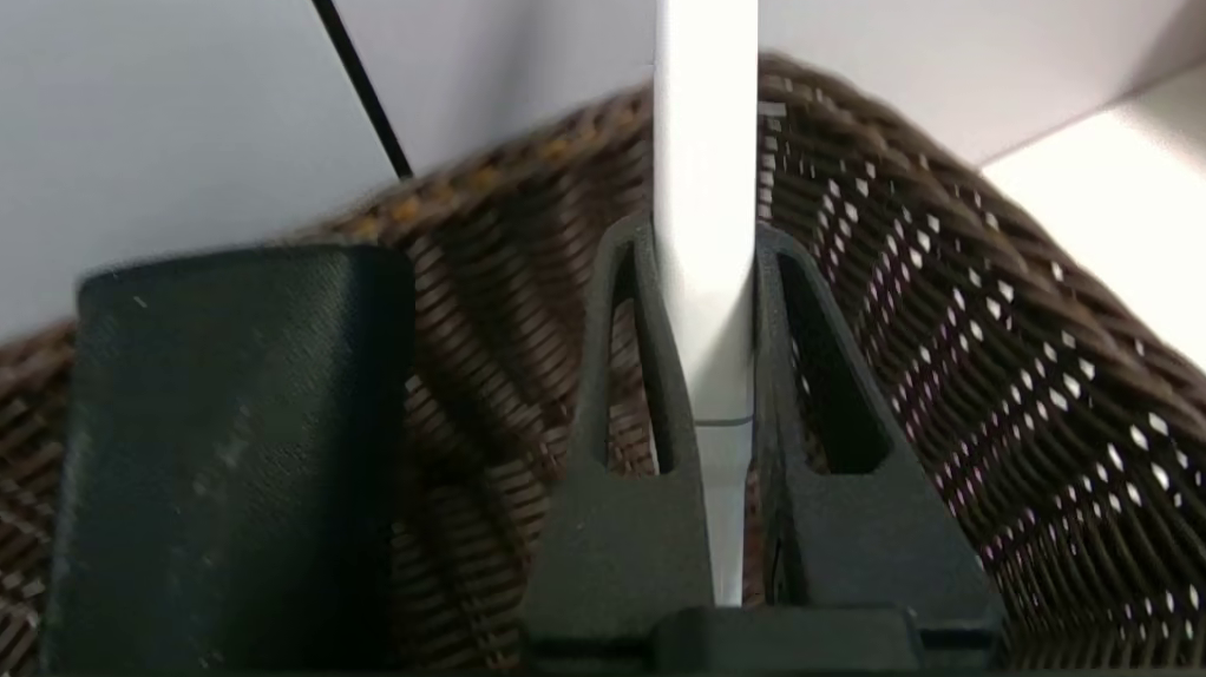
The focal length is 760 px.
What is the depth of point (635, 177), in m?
0.213
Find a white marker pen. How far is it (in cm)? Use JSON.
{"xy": [705, 132], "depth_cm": 14.5}
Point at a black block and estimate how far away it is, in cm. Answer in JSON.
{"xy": [229, 451], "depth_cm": 14.4}
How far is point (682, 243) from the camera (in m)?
0.147
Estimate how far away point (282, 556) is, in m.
0.141
